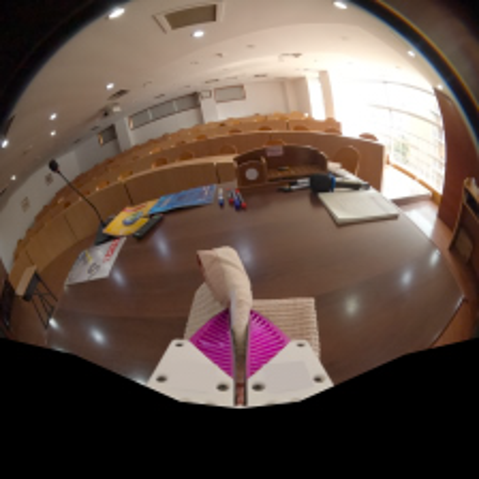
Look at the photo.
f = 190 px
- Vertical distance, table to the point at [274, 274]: 0 mm
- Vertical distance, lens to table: 293 mm
